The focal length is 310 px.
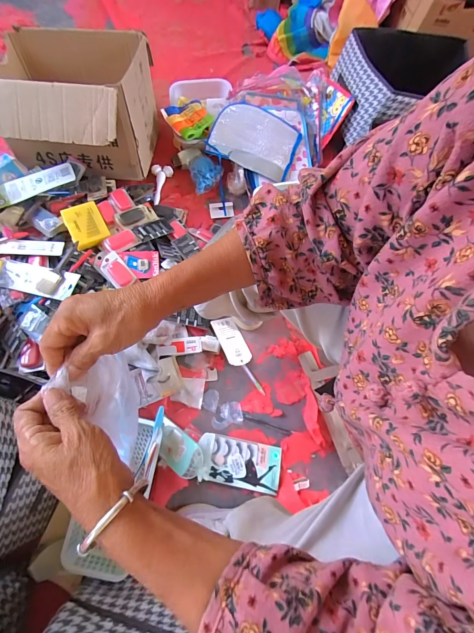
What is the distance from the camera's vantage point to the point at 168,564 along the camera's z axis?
215 mm

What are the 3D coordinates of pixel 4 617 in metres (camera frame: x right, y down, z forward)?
(-0.406, 0.514, 0.538)

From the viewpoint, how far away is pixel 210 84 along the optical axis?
0.99 m

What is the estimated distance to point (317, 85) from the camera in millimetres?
984

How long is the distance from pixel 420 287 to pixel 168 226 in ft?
2.35

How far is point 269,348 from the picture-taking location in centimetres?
79.5

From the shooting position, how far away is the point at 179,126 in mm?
867

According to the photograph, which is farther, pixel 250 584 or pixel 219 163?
pixel 219 163

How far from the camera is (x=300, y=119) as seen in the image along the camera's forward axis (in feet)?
3.10

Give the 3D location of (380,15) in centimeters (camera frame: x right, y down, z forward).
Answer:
(49.9, -106.8, 105.1)

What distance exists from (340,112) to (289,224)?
0.85 meters

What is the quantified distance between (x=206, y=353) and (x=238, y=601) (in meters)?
0.56

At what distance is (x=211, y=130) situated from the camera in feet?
2.90

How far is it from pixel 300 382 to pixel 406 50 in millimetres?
1061

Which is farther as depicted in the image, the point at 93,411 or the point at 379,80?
the point at 379,80

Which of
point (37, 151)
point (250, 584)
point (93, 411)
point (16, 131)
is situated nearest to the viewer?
point (250, 584)

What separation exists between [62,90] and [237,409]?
834mm

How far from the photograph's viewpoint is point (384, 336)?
0.25m

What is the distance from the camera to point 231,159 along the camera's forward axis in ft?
2.88

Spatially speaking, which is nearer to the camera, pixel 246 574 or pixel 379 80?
pixel 246 574

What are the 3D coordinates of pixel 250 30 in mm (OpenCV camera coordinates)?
(50, -1204, 1198)

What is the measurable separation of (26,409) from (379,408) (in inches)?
11.39

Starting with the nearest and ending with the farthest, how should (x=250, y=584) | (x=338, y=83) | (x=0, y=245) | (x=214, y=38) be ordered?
(x=250, y=584)
(x=0, y=245)
(x=338, y=83)
(x=214, y=38)
